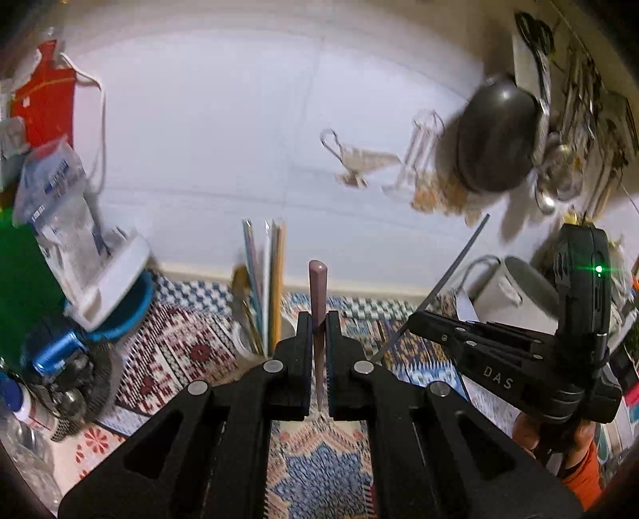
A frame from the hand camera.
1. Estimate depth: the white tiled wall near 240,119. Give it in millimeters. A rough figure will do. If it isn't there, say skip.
291
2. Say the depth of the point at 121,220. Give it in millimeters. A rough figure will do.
342
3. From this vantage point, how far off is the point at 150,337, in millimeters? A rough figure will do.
327
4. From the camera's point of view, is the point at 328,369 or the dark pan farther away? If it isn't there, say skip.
dark pan
